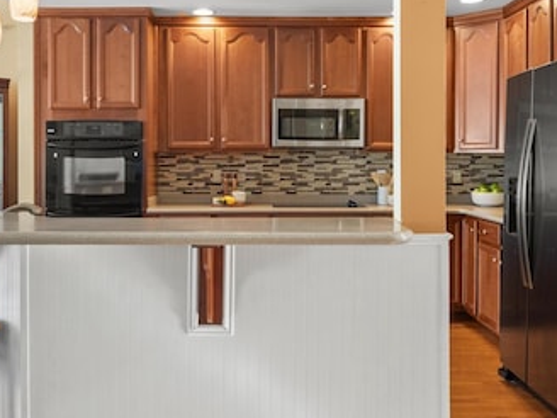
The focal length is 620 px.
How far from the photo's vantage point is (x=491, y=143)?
4.49 meters

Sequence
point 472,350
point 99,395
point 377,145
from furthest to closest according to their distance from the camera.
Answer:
point 377,145 > point 472,350 > point 99,395

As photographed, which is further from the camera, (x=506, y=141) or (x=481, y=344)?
(x=481, y=344)

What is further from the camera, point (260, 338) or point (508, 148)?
point (508, 148)

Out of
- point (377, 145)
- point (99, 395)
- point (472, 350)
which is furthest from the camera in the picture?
point (377, 145)

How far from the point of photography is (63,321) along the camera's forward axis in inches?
72.7

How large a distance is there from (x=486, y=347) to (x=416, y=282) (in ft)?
7.98

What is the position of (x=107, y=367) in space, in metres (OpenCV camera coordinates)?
(-0.51, 0.46, 1.87)

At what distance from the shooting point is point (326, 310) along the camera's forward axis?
1.89 meters

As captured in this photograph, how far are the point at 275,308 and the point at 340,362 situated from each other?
251mm

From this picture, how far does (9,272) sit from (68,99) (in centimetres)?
277

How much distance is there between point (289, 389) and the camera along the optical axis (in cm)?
191

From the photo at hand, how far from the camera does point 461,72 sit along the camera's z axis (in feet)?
15.4

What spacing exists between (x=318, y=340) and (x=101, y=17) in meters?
3.32

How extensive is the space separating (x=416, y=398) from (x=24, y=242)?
1213mm

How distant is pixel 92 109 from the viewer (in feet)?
14.3

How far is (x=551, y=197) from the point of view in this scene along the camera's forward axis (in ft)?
9.25

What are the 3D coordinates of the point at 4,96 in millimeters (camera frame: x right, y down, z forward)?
(-2505, -1031, 5531)

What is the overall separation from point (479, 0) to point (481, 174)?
1485 millimetres

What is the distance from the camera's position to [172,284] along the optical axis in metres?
1.86

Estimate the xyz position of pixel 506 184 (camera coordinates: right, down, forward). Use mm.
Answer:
(1156, -132, 3227)

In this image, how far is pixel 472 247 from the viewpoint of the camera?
4.34 meters
